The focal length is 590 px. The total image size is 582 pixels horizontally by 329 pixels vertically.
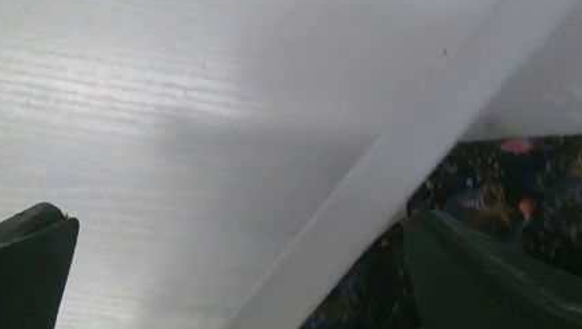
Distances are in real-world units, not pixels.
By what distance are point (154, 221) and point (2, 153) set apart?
0.220 ft

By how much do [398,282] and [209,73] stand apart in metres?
0.107

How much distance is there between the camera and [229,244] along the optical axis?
0.770 ft

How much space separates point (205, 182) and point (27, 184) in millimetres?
72

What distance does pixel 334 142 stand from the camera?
0.231 meters

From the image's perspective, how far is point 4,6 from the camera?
217mm

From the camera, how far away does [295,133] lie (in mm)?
230

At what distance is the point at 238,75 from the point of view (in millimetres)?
225

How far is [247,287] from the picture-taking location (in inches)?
9.36

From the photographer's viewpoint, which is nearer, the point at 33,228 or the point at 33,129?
the point at 33,228

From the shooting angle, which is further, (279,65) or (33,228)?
(279,65)

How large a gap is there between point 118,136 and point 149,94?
0.021 m

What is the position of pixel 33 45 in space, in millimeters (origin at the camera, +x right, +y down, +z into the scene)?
(-101, -47, 220)

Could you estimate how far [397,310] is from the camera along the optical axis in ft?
0.728

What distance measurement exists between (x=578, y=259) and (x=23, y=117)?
0.678 feet

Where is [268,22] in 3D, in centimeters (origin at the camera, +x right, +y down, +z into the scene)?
(-0.9, -5.5, 22.3)

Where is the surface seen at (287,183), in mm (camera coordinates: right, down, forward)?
(-2, 7, 233)

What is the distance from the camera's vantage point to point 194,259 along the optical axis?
23.5 cm

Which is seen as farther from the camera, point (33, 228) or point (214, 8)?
point (214, 8)

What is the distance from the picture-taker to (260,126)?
229mm

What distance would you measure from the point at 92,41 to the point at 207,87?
0.158 feet
